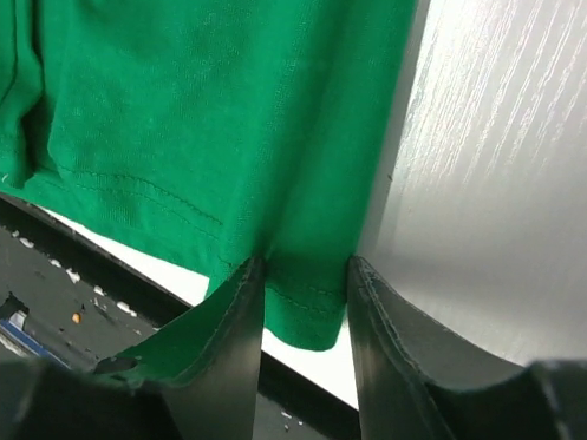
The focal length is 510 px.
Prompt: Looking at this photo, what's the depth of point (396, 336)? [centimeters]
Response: Looks like 8.6 centimeters.

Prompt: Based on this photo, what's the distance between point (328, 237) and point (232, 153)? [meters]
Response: Around 0.039 meters.

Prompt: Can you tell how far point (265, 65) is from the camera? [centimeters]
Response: Somewhere near 13.5 centimeters.

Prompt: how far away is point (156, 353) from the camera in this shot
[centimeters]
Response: 7.9 centimeters from the camera.

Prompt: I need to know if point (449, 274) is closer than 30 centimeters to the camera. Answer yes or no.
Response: yes

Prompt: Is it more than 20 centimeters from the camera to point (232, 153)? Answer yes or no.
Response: no

